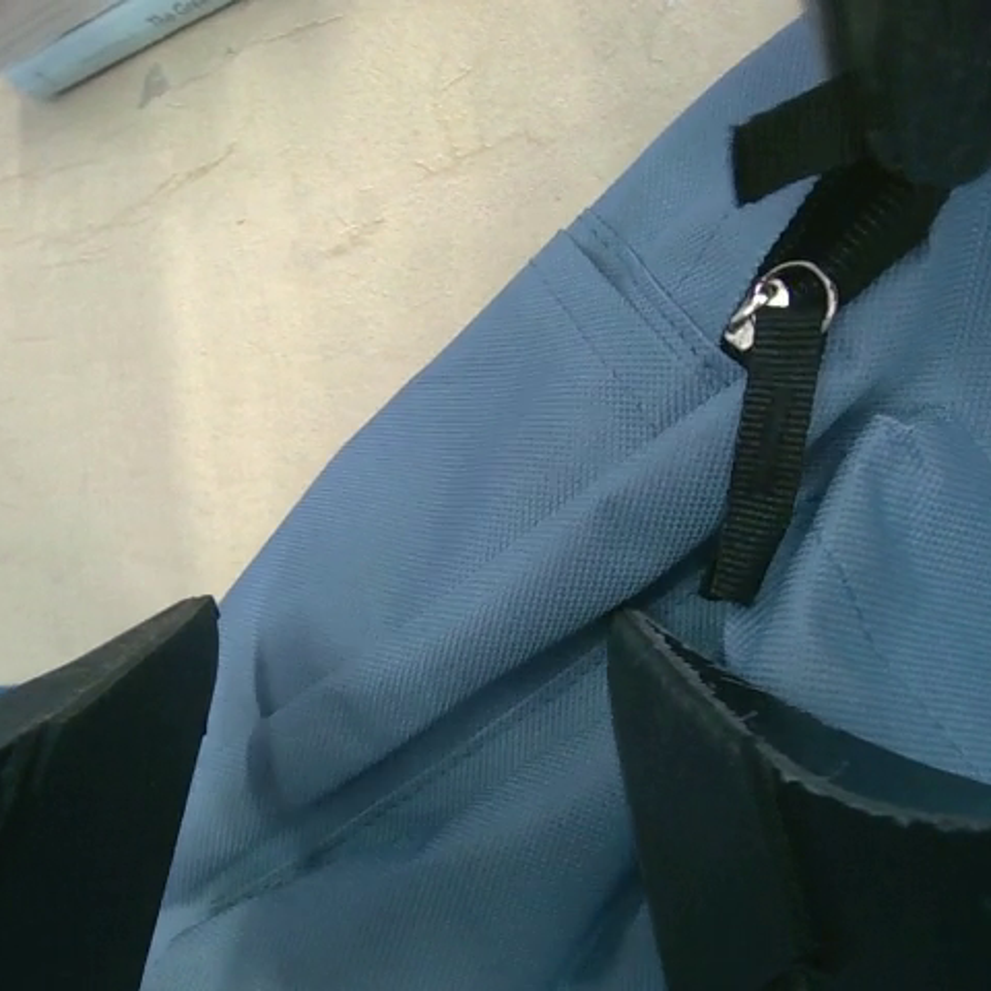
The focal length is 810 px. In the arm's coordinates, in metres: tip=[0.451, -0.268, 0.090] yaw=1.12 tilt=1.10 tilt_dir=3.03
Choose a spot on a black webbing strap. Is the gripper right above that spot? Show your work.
Black webbing strap: pixel (779, 444)
Going straight down, the gripper lands at: (410, 635)
Offset right in the picture ≈ 0.066 m
Offset up in the picture ≈ 0.027 m
Picture right, in the arm's axes = (cos(yaw), sin(yaw)) = (cos(1.12), sin(1.12)) = (0.436, 0.900)
Picture up, in the arm's axes = (-sin(yaw), cos(yaw)) = (-0.900, 0.436)
Move = offset right × picture right + offset up × picture up = 0.066 × (0.436, 0.900) + 0.027 × (-0.900, 0.436) = (0.004, 0.071) m
Goal = tip + move = (0.451, -0.268) + (0.004, 0.071) = (0.455, -0.197) m
Length of the move = √(0.004² + 0.071²) = 0.071 m
Lined up (within 0.02 m)? 0.071 ≥ 0.02, so no
